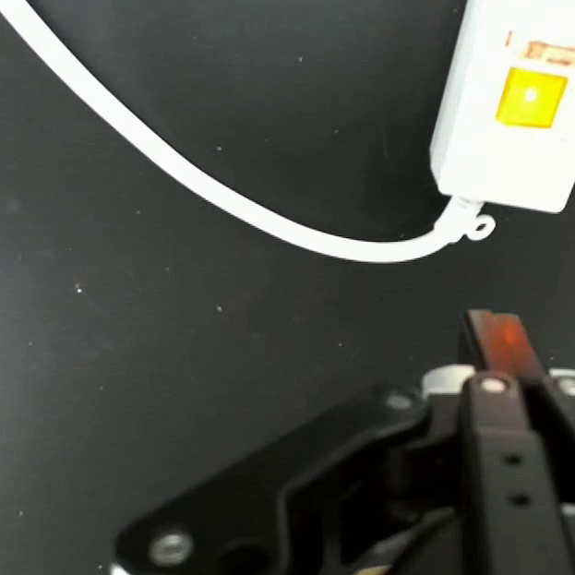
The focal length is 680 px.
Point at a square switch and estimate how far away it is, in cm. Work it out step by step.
Location: (533, 97)
Endpoints: (522, 127), (539, 72)
Size in pixels = √((539 − 522)² + (127 − 72)²) = 58 px
Physical size ≈ 1.9 cm
Distance from the camera = focal length × physical size ÷ size in pixels = 680 × 1.9 ÷ 58 = 22.3 cm
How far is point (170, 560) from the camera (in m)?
0.084
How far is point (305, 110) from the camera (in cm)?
27.1
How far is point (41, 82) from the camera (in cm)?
26.3
